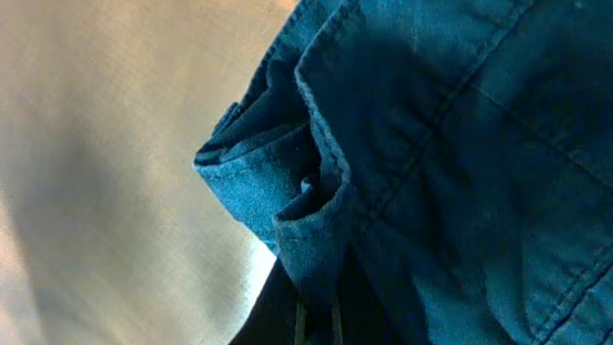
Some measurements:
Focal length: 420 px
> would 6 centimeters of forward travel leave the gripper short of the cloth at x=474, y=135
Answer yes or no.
no
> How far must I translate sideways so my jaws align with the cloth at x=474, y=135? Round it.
From here, 4 centimeters right.
